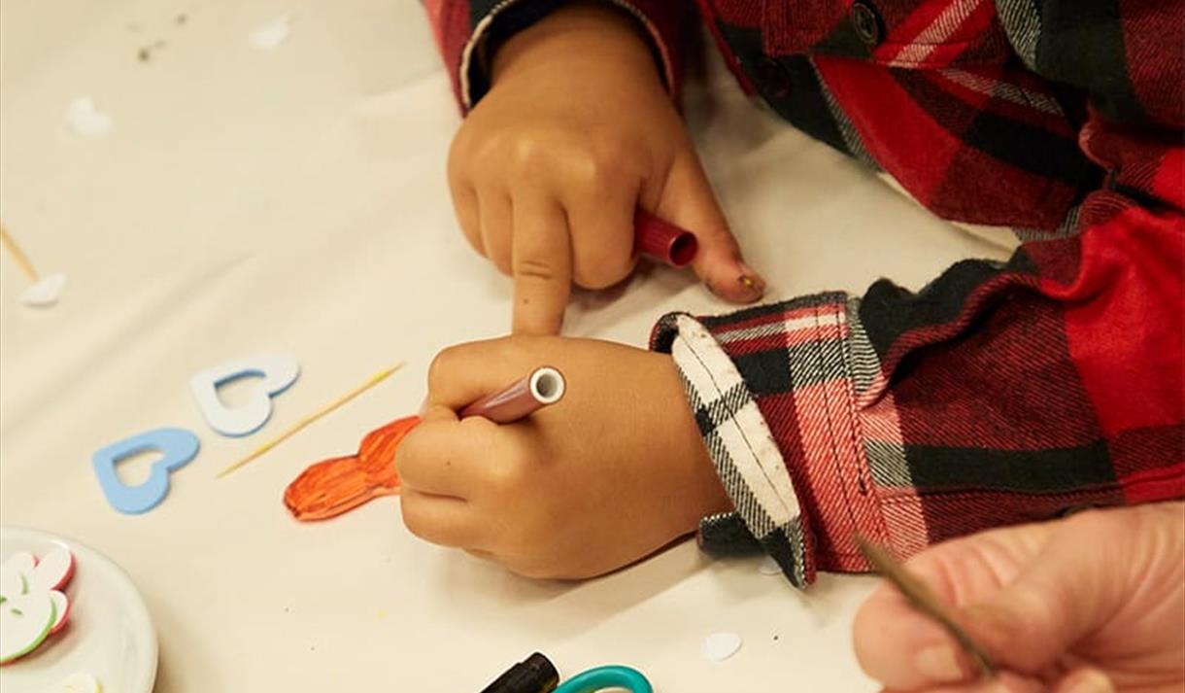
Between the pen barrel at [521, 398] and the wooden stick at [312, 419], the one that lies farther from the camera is the wooden stick.
